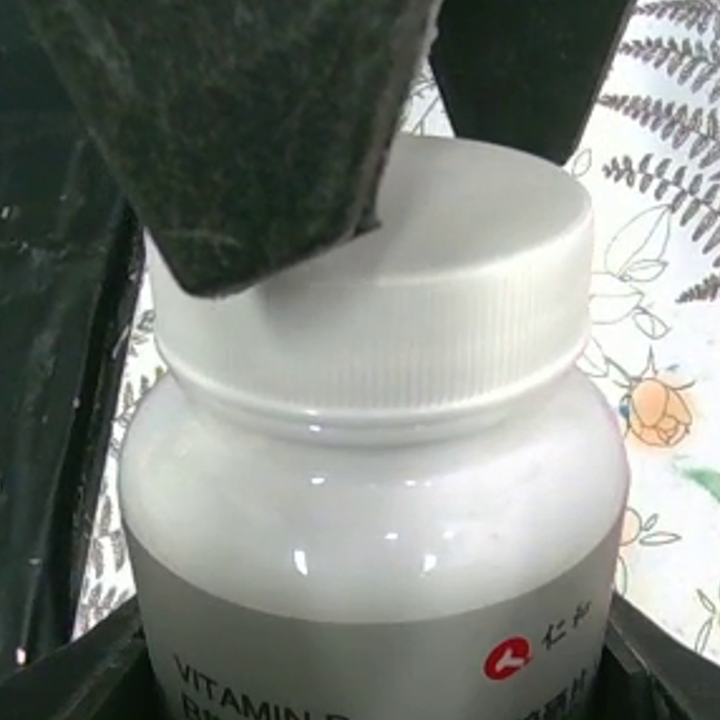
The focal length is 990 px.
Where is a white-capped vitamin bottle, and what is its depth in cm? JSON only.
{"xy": [376, 474], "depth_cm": 7.9}
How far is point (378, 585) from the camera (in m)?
0.08
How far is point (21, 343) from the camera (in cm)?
30.4
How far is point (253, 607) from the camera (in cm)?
8.2
